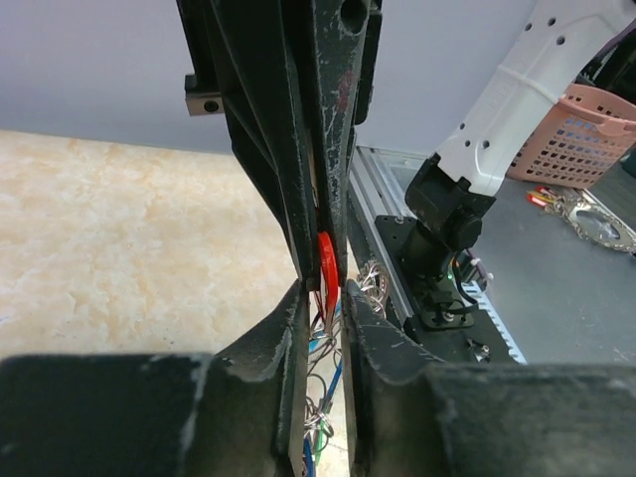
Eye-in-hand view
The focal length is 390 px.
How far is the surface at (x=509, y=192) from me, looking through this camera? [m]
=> 0.757 metres
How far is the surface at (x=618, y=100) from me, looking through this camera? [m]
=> 0.835 metres
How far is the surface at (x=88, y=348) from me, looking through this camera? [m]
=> 0.333 metres
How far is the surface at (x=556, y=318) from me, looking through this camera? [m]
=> 0.514 metres
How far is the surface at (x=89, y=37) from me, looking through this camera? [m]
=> 0.529 metres
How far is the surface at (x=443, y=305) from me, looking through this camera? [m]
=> 0.461 metres
